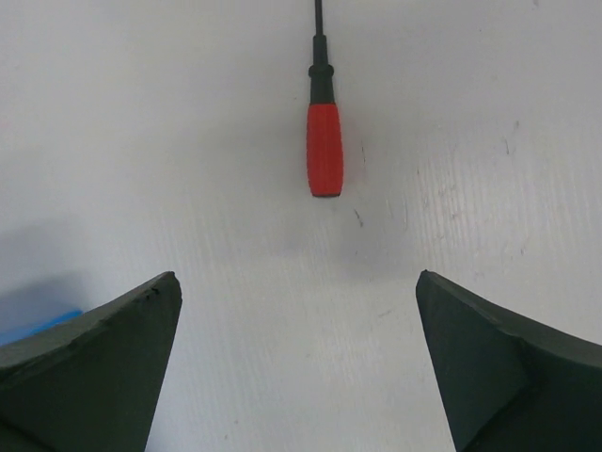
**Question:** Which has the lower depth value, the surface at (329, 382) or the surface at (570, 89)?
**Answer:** surface at (570, 89)

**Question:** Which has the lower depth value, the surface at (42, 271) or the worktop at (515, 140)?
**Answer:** worktop at (515, 140)

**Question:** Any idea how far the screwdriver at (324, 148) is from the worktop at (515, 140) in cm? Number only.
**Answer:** 12.0

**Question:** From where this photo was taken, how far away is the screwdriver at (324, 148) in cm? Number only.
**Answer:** 26.1

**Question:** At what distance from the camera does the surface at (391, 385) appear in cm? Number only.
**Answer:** 28.5

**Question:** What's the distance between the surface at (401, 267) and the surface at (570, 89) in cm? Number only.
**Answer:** 14.8

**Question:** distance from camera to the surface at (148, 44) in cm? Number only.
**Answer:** 27.6

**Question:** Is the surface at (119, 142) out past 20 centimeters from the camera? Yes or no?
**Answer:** Yes

